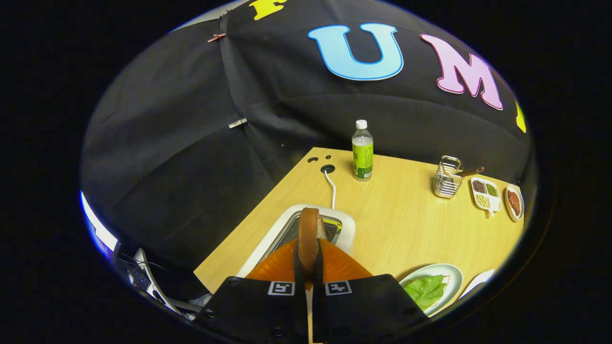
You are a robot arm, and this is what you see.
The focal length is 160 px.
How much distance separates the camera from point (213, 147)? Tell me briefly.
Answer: Estimated at 605 millimeters.
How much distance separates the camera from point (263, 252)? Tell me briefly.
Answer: Estimated at 175 millimeters.
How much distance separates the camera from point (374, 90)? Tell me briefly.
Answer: Estimated at 444 millimeters.
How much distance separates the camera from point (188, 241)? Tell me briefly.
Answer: Estimated at 539 millimeters.
